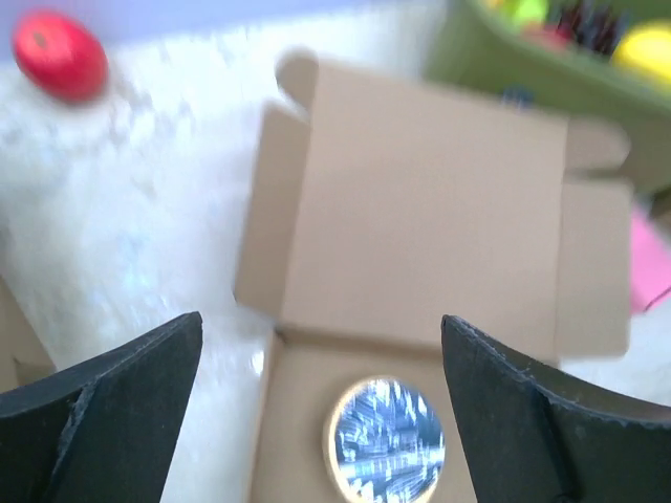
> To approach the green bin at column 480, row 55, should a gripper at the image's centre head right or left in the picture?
right
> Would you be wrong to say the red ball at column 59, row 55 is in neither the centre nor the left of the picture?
yes
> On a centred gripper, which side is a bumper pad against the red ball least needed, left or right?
right
